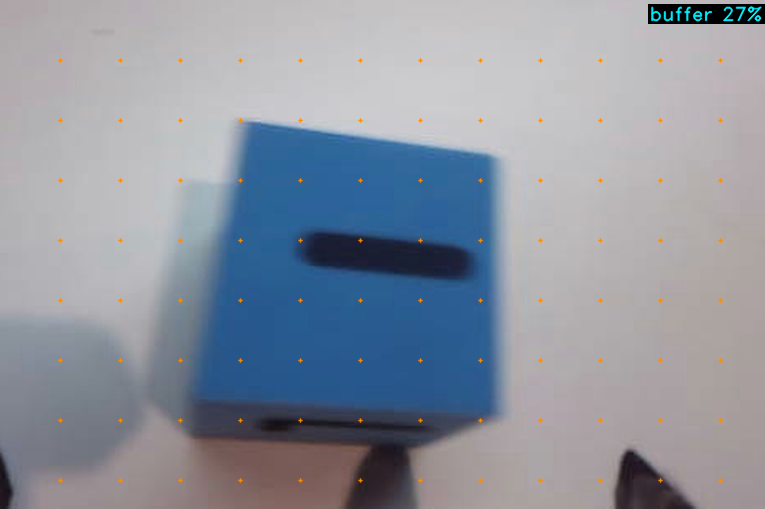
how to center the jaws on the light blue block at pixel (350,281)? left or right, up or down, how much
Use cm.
Right by 0.3 cm and up by 0.1 cm.
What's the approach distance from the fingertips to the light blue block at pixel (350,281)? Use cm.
~3.9 cm.
